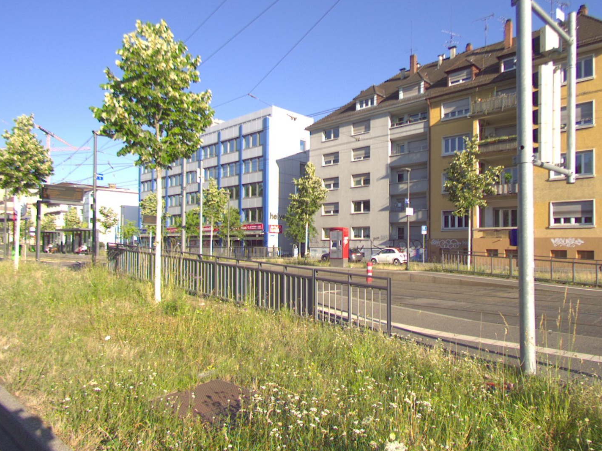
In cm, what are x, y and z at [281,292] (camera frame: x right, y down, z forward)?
(-35, 116, 745)

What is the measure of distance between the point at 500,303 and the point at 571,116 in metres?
5.67

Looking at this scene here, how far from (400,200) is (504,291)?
30.2 meters

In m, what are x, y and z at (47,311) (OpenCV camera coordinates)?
(-4.87, 1.61, 8.21)

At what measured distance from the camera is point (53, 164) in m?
15.7

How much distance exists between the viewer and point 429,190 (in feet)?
128

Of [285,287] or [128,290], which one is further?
[128,290]

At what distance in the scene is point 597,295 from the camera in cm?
1179

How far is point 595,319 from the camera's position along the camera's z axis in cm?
775

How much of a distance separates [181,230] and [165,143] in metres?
51.4

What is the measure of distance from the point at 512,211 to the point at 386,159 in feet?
42.8

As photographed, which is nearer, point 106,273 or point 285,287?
point 285,287

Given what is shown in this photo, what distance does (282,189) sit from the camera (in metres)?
57.0

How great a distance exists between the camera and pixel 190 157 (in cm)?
861

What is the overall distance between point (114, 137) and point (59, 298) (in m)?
3.85

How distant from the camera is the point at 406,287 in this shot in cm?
1417

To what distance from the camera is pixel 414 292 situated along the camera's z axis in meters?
12.2

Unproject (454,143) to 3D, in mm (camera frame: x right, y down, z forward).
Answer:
(13811, -7140, 37644)

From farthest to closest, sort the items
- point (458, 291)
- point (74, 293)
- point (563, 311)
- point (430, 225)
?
1. point (430, 225)
2. point (458, 291)
3. point (74, 293)
4. point (563, 311)

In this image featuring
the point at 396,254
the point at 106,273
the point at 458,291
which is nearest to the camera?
the point at 106,273

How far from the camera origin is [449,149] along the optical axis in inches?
1500

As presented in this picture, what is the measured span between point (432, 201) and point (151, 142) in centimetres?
3445

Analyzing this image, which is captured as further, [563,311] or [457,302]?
[457,302]
